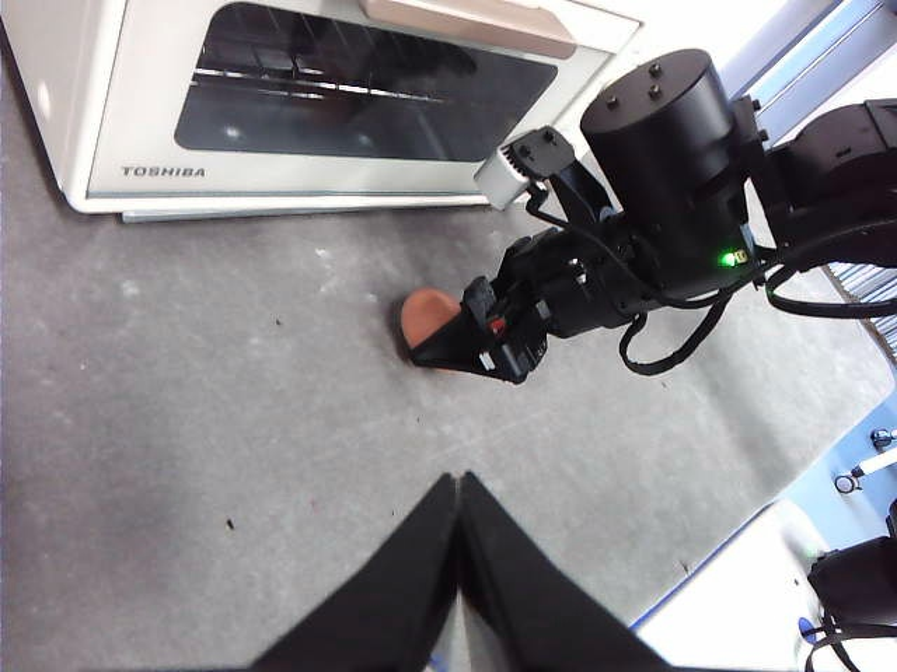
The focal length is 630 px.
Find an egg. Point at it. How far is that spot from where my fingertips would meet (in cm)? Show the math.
Where the fingertips would meet: at (464, 489), depth ≈ 12.3 cm
Egg: at (422, 317), depth ≈ 40.7 cm
Ahead = object depth - fingertip depth = 40.7 - 12.3 = 28.4 cm
Right of the fingertips ≈ -2.4 cm
Down from the fingertips ≈ -4.2 cm
Straight-line distance = sqrt(ahead^2 + right^2 + down^2) = sqrt(28.4^2 + (-2.4)^2 + (-4.2)^2) = 28.8 cm
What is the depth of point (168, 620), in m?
0.27
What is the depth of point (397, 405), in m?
0.40
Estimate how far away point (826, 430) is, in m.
0.69
